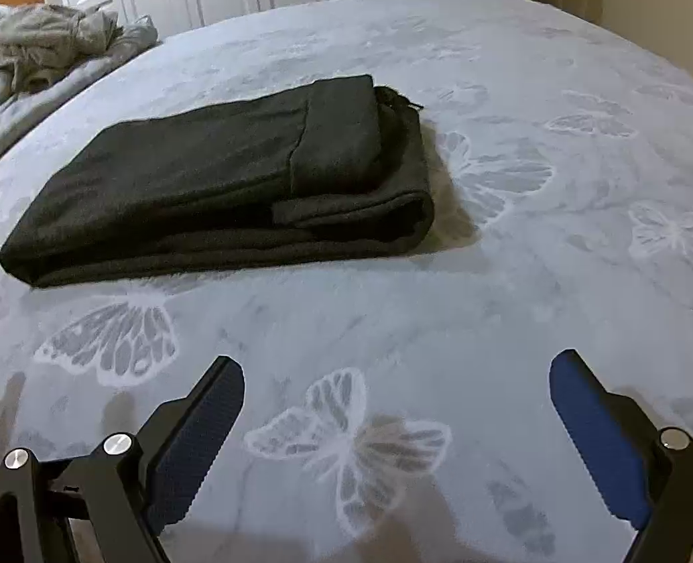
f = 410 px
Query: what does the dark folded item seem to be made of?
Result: it looks like it's made of soft fabric.
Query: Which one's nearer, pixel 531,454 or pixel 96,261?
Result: pixel 531,454
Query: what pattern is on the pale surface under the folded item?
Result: white butterflies
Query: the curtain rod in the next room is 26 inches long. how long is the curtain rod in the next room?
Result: 26 inches
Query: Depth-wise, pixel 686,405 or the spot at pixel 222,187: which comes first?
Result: pixel 686,405
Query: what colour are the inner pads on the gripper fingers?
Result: dark blue
